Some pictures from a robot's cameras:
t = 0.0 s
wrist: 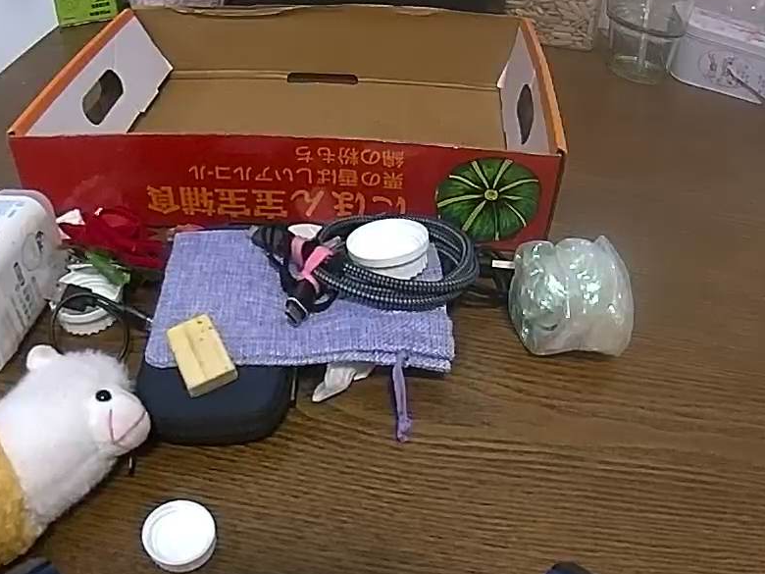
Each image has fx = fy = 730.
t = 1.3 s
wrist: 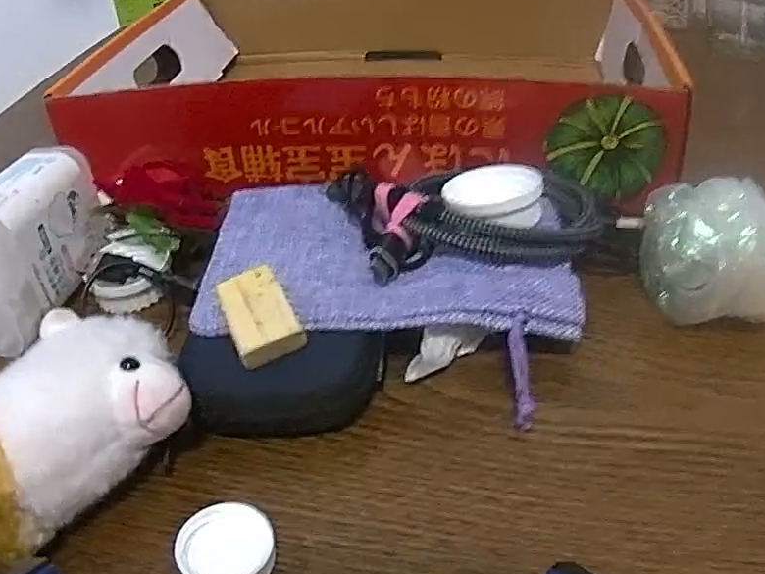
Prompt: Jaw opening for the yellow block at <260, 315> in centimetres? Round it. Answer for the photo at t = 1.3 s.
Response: 2

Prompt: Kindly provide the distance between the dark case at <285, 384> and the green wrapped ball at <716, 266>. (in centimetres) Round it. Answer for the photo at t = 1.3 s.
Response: 16

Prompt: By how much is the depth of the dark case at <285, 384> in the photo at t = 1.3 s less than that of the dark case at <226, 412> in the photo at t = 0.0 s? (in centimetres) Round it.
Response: 8

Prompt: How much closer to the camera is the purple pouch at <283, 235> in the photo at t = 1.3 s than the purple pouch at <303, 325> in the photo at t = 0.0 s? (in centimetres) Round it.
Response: 6

